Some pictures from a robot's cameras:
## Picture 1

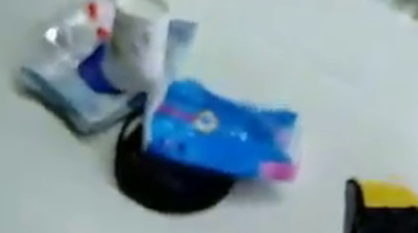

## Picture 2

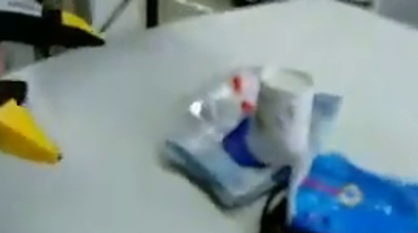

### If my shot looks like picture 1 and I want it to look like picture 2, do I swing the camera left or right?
left

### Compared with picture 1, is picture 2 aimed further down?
no

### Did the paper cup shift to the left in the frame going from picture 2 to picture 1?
yes

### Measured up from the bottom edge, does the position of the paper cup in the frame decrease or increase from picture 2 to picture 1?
increase

